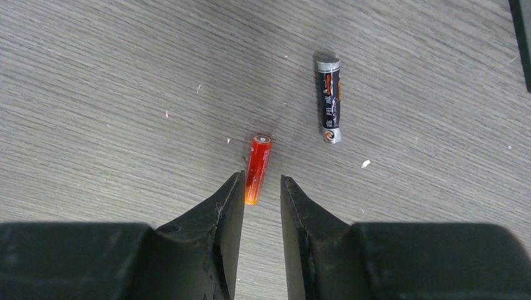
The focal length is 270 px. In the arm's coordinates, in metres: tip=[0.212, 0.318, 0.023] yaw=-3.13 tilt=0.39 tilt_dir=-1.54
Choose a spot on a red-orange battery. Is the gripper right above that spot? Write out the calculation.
Red-orange battery: at (260, 146)
Going straight down, the gripper lands at: (261, 176)
Gap right in the image ≈ -0.001 m
Gap up in the image ≈ 0.019 m
Image right, in the arm's axes = (cos(yaw), sin(yaw)) = (cos(-3.13), sin(-3.13)) = (-1.000, -0.012)
Image up, in the arm's axes = (-sin(yaw), cos(yaw)) = (0.012, -1.000)
Move = gap right × image right + gap up × image up = -0.001 × (-1.000, -0.012) + 0.019 × (0.012, -1.000) = (0.001, -0.019) m
New position = tip + move = (0.212, 0.318) + (0.001, -0.019) = (0.213, 0.299) m
Distance to move = √(0.001² + (-0.019)²) = 0.019 m
Lined up (within 0.02 m)? 0.019 < 0.02, so yes
